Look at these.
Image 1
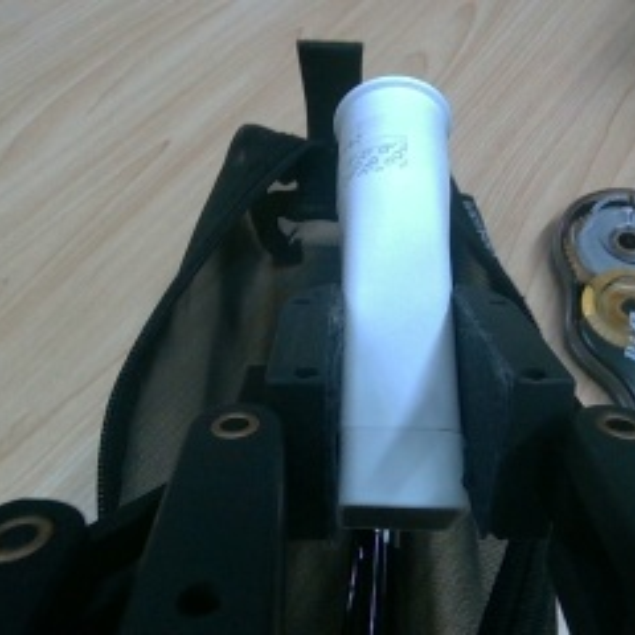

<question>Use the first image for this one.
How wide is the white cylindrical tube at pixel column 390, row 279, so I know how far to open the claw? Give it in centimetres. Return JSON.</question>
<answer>{"value_cm": 2.0}</answer>
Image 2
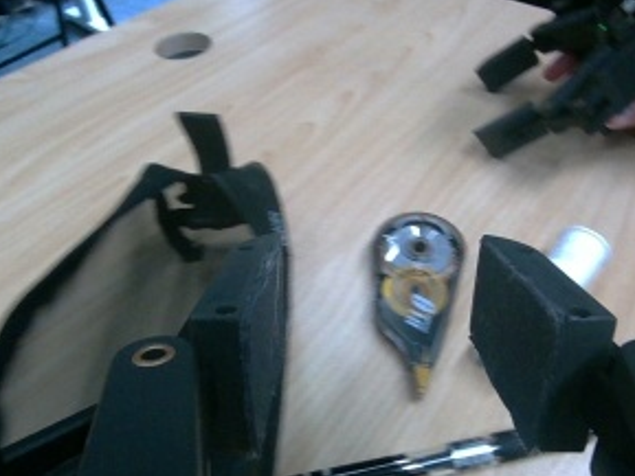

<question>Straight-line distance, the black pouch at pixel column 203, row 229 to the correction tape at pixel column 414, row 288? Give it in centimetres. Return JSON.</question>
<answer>{"value_cm": 11.2}</answer>
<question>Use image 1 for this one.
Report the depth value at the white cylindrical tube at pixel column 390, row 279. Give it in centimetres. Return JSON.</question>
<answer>{"value_cm": 10.8}</answer>
